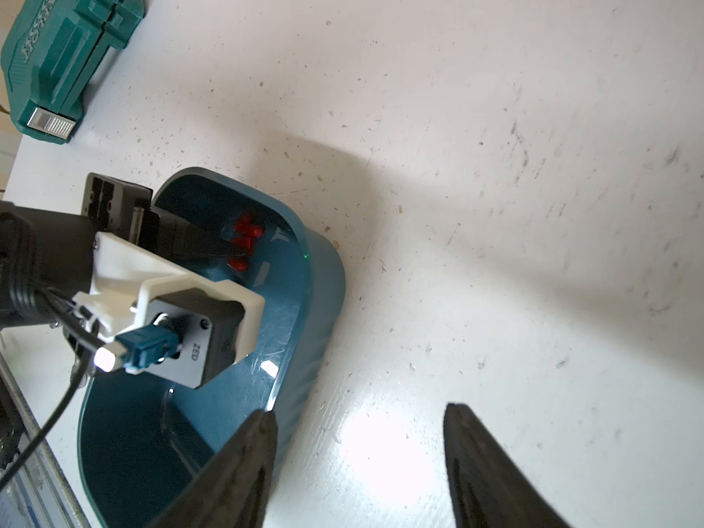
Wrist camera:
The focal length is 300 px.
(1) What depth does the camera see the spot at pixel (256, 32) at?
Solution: 27.8 cm.
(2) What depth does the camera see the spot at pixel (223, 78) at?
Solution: 29.2 cm.
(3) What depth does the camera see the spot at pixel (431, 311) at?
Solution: 18.8 cm.
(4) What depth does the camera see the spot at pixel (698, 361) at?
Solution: 13.8 cm.
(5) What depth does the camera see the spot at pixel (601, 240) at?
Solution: 15.7 cm.
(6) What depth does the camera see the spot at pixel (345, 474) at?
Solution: 20.2 cm.
